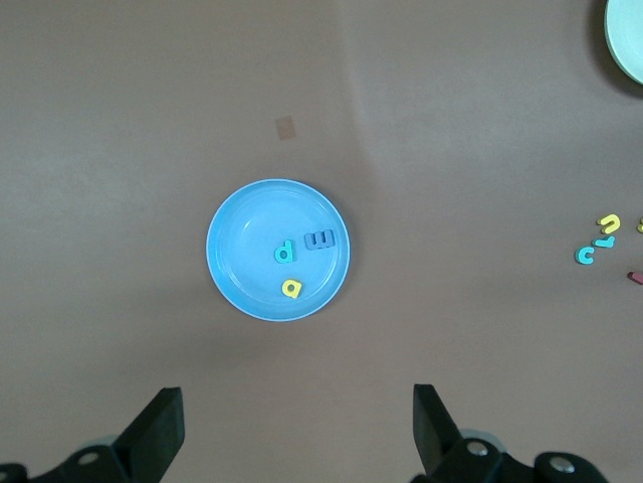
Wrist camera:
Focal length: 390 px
To bring the tool in line with the blue plate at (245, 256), nudge it left.
To be level with the blue plate, the gripper must still advance 39.3 centimetres.
